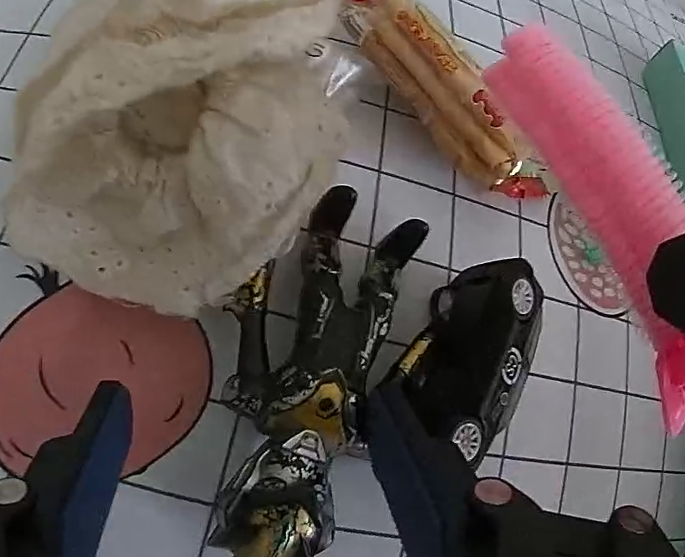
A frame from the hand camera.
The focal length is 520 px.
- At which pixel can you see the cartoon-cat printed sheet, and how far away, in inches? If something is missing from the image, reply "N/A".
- N/A
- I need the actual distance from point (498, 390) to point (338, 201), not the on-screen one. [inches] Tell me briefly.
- From point (498, 390) to point (338, 201) it is 2.8 inches.
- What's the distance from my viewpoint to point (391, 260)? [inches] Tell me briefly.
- From where the picture was taken, point (391, 260) is about 6.0 inches away.
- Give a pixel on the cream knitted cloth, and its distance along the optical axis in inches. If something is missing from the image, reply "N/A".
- (172, 113), 4.2 inches
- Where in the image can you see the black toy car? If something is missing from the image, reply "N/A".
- (486, 348)
